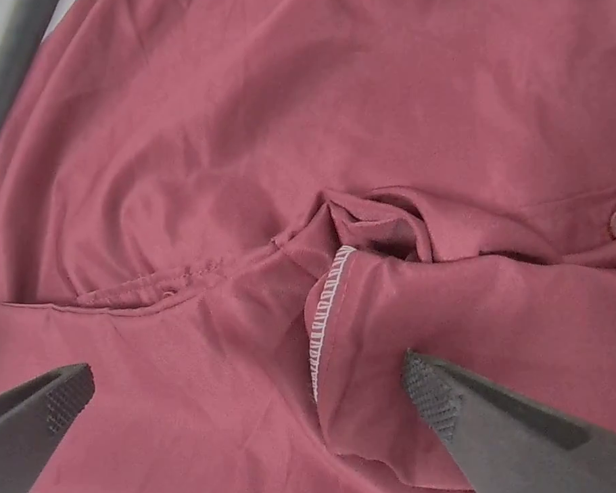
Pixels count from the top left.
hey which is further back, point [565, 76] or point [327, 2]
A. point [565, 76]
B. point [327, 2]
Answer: B. point [327, 2]
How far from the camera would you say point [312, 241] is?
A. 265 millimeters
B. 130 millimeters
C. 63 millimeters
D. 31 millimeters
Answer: B. 130 millimeters
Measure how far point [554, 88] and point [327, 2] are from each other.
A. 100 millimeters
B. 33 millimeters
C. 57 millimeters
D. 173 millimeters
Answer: A. 100 millimeters
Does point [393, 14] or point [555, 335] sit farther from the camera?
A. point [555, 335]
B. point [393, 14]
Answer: B. point [393, 14]
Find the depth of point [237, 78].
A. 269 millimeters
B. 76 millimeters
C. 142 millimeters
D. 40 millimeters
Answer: C. 142 millimeters
